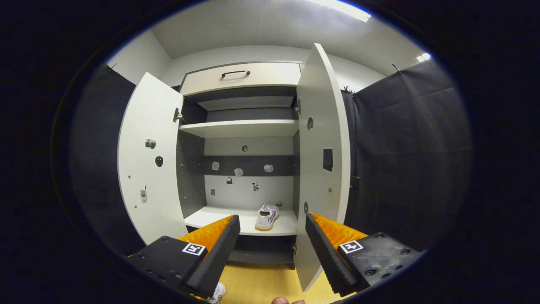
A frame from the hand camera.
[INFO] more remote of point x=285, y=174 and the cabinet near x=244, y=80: Point x=285, y=174.
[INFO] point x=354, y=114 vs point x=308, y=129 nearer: Point x=308, y=129.
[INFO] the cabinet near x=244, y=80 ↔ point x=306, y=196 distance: 20 inches.
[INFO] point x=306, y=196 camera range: 13 inches.
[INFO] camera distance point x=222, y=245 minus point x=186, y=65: -32 inches.
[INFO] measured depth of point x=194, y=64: 36 inches.
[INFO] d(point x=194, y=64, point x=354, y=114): 66 inches.
